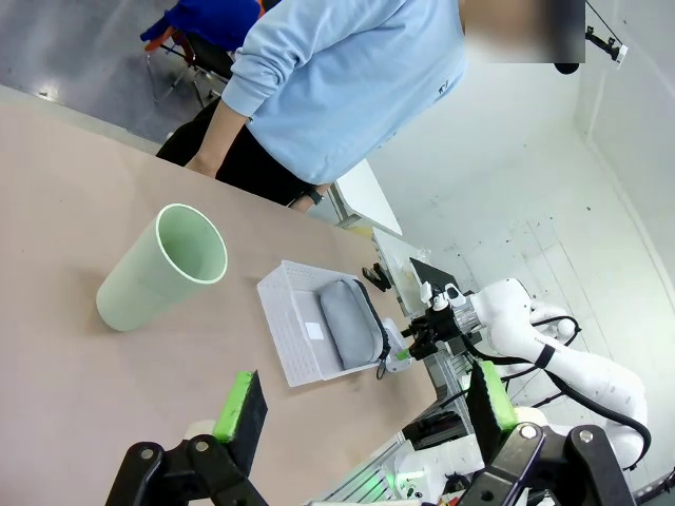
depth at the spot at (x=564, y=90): 100.5 inches
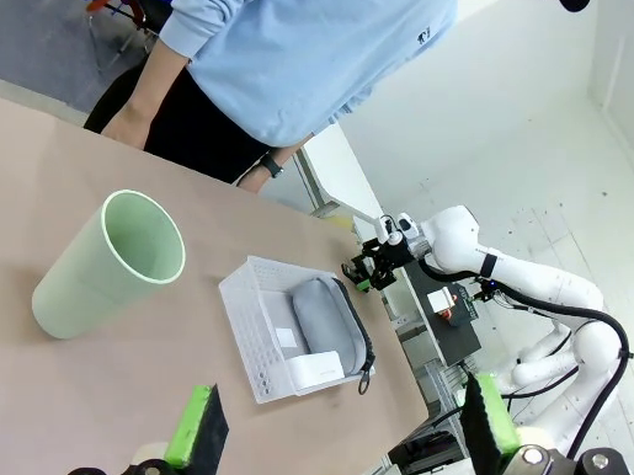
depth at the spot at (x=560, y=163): 121.1 inches
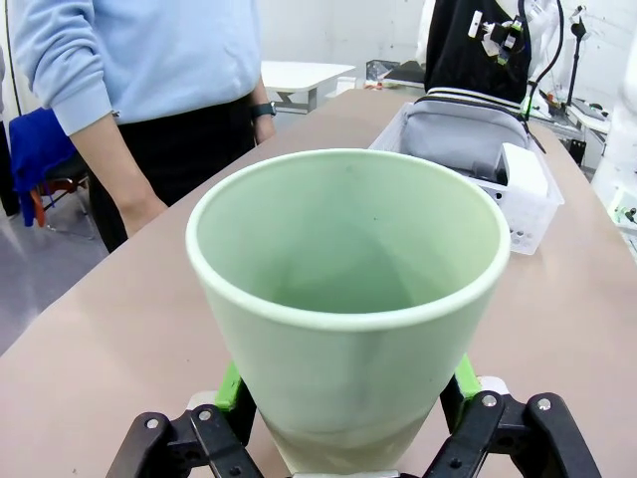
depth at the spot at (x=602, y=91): 85.9 inches
